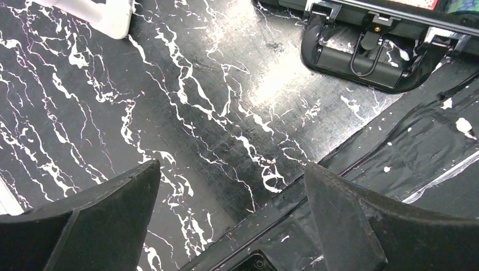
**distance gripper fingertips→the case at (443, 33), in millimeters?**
245 millimetres.

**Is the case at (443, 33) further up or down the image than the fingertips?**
Up.

